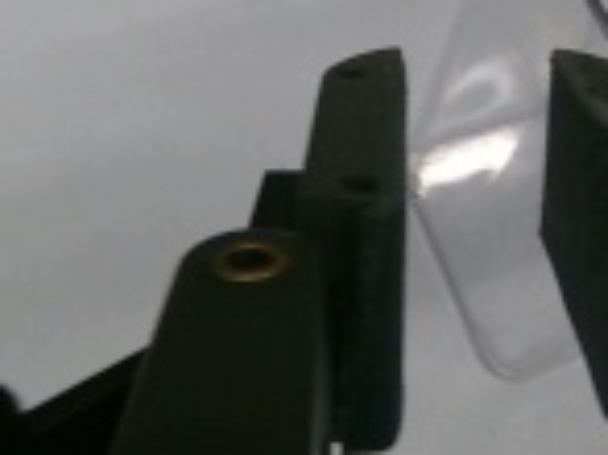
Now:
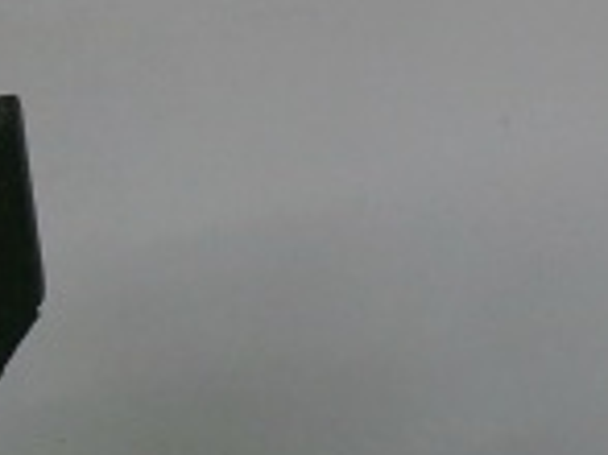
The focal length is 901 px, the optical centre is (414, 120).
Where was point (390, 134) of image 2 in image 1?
out of view
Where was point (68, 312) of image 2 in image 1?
out of view
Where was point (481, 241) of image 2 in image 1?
out of view
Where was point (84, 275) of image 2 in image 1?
out of view
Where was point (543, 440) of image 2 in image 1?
out of view
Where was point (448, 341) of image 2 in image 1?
out of view
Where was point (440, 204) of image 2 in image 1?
out of view
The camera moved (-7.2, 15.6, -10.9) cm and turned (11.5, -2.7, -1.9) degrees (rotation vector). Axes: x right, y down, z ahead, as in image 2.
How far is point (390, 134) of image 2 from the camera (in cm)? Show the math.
Match in image 1: out of view, so can't triangulate
Depth ~ 21.9 cm
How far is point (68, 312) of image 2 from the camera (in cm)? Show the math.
Match in image 1: out of view, so can't triangulate
Depth ~ 17.9 cm
